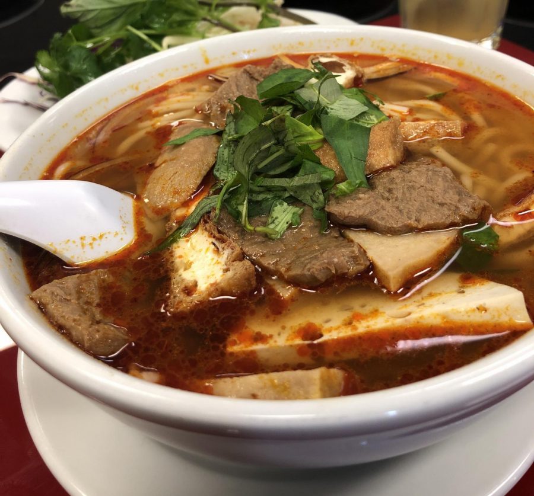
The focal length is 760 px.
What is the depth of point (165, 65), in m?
0.41
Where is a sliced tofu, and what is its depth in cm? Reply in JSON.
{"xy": [283, 384], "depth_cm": 25.3}
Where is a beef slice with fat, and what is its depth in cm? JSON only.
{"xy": [409, 201], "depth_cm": 30.2}
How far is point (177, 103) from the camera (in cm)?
39.5
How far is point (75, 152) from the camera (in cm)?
36.2
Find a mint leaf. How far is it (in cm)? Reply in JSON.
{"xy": [348, 146], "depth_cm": 30.8}
